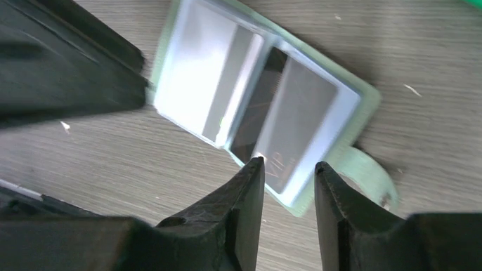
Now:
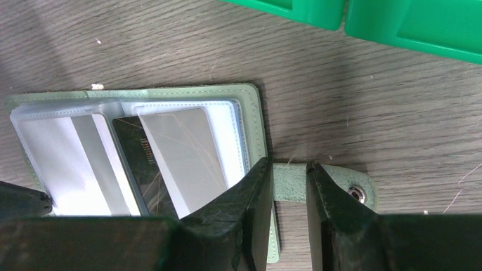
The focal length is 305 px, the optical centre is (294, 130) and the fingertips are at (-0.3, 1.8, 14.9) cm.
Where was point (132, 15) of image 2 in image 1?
[383, 6]
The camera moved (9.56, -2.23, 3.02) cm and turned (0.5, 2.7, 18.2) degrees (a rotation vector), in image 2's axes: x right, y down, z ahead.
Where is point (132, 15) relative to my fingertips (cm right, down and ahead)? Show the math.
In image 1: (383, 6)
Lens distortion: small
Without the rotation = (383, 6) rotated by (-0.5, -2.7, -18.2) degrees = (326, -9)
Shift in x = 326 - 132 = 194 px
Pixels from centre = 326 - 294 = 32 px
Depth = (focal length * move right - pixels from centre * move ahead) / shift = (305 * 9.56 - 32 * 3.02) / 194 = (2915.8 - 96.64) / 194 = 2819.16 / 194 = 14.5 cm
Right of the camera ≈ -7.8 cm
Down from the camera ≈ -5.6 cm
Offset = (right, down, depth) - fingertips = (-7.8, -5.6, 14.5) - (-0.3, 1.8, 14.9) = (-7.5, -7.4, -0.4) cm
Between the fingers? no
